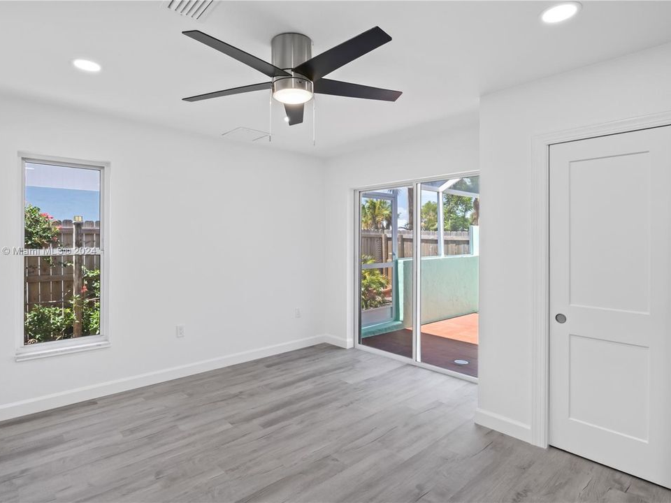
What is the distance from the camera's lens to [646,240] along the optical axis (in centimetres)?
239

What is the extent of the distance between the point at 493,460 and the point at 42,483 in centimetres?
278

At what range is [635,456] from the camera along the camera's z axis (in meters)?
2.43

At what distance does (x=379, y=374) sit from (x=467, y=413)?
1.13 metres

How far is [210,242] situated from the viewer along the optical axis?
4.28 m

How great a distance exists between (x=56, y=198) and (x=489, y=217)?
366 cm

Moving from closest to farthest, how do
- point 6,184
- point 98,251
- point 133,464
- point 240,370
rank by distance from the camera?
point 133,464 < point 6,184 < point 98,251 < point 240,370

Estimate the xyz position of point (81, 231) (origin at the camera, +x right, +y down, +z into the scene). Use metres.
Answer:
(-2.32, -0.18, 3.52)

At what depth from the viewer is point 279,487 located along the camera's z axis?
2.29 m

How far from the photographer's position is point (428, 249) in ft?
14.7

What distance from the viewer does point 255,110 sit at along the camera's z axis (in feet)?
11.2

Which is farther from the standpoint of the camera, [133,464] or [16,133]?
[16,133]

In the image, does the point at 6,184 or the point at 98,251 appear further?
the point at 98,251

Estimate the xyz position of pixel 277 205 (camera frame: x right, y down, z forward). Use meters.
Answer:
(-0.73, -0.58, 4.92)

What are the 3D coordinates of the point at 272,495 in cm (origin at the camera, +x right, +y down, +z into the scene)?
(-36, 138, 222)

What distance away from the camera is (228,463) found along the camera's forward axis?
8.28ft

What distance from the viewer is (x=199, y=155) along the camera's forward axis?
13.7 ft

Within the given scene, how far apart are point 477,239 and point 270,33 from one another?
2.88 m

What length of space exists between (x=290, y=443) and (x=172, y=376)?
1810 millimetres

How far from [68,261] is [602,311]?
4.21m

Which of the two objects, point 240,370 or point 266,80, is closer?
point 266,80

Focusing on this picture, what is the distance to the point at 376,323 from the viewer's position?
5118 mm

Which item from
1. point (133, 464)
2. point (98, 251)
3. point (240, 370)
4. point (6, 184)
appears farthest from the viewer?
point (240, 370)
